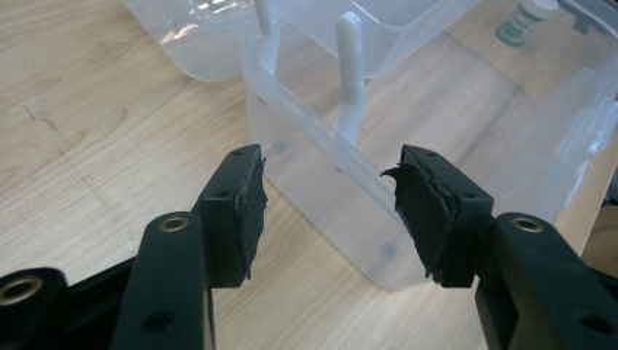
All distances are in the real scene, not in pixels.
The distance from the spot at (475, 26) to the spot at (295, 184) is 14.1 in.
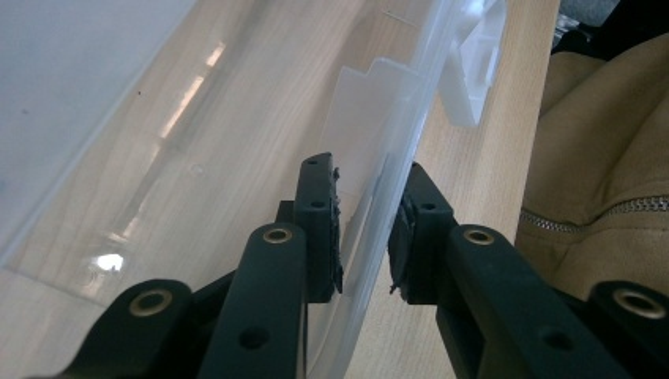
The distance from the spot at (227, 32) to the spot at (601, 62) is 13.1 in.
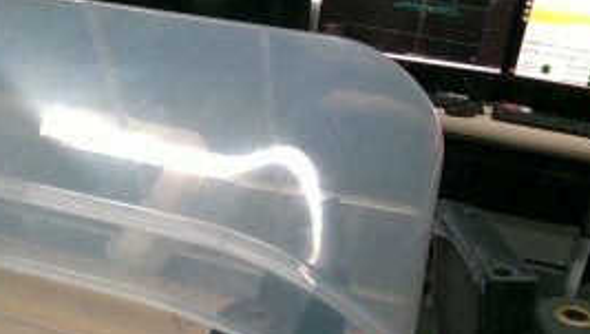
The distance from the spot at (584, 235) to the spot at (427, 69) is 30.0 in.
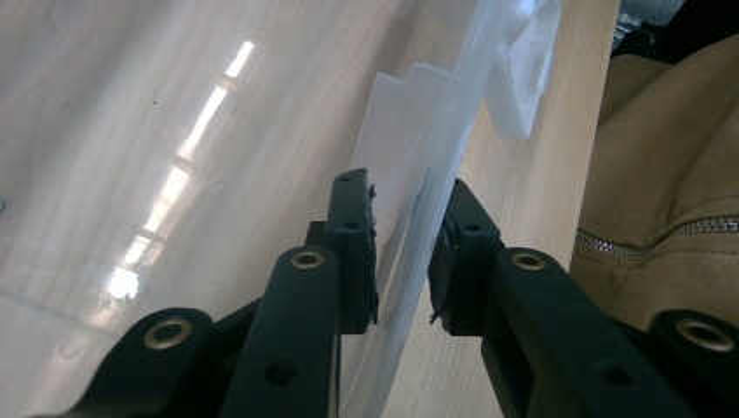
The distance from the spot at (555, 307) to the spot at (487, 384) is 4.9 in.
